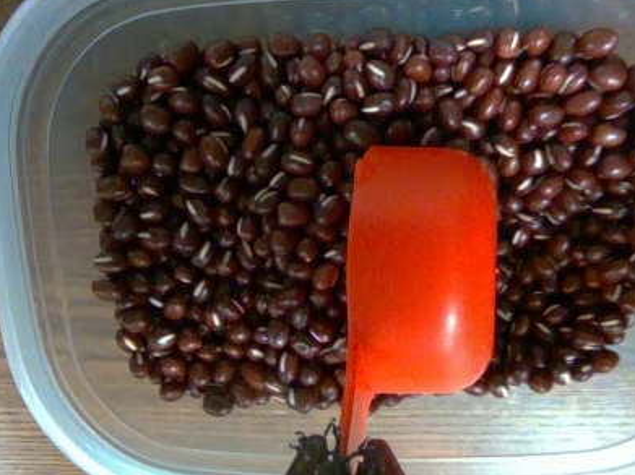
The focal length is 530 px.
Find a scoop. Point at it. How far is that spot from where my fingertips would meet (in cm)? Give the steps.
Where the fingertips would meet: at (353, 466), depth: about 9.5 cm
Scoop: at (421, 222), depth: about 10.3 cm
Ahead = object depth - fingertip depth = 10.3 - 9.5 = 0.8 cm
Right of the fingertips: about 1.3 cm
Down from the fingertips: about -4.5 cm
Total distance = sqrt(ahead^2 + right^2 + down^2) = sqrt(0.8^2 + 1.3^2 + (-4.5)^2) = 4.8 cm
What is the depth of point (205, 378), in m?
0.136
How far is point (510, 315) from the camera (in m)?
0.142
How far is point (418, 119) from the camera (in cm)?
12.6
